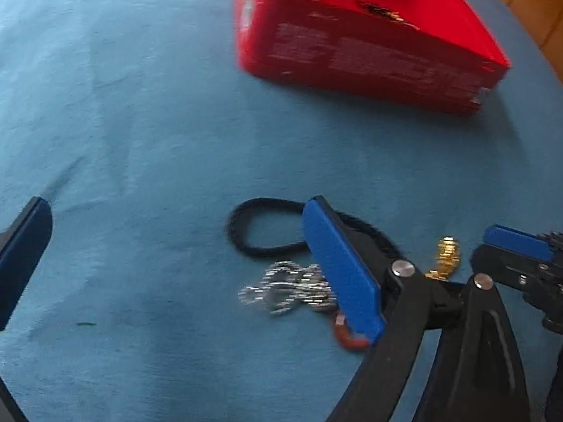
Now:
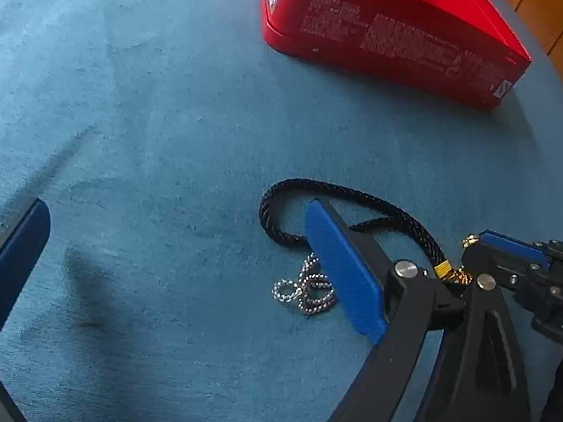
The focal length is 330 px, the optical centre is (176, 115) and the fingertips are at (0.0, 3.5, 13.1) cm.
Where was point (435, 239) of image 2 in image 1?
[398, 247]
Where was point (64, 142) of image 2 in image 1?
[59, 171]
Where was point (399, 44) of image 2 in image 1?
[368, 62]
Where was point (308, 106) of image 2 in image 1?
[276, 128]
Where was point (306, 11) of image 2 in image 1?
[274, 39]
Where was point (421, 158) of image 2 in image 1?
[387, 170]
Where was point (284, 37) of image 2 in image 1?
[256, 62]
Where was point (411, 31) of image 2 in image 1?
[378, 50]
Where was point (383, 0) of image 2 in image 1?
[348, 23]
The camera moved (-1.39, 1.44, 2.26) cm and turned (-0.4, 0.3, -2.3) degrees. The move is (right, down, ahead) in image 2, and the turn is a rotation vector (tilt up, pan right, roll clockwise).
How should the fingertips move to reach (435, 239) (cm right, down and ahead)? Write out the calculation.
Same point in image 1: (398, 247)
Lens distortion: too large to triangulate
Depth by eye ~ 13.1 cm
Right of the camera ~ 14.4 cm
Down from the camera ~ 6.9 cm
Offset = (right, down, depth) - fingertips = (14.4, 6.9, 13.1) - (0.0, 3.5, 13.1) = (14.4, 3.4, 0.0) cm
Is that point where the fingertips would close? no
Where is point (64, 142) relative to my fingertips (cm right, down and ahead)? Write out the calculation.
Same point in image 1: (59, 171)
Lens distortion: too large to triangulate
Depth by eye ~ 14.7 cm
Right of the camera ~ -5.2 cm
Down from the camera ~ 1.3 cm
Offset = (right, down, depth) - fingertips = (-5.2, 1.3, 14.7) - (0.0, 3.5, 13.1) = (-5.2, -2.2, 1.6) cm
Is that point where the fingertips would close? no
